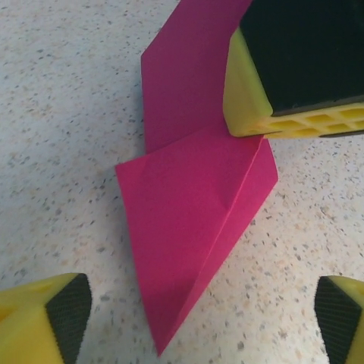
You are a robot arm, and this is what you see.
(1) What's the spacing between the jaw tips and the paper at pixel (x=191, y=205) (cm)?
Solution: 4.8 centimeters
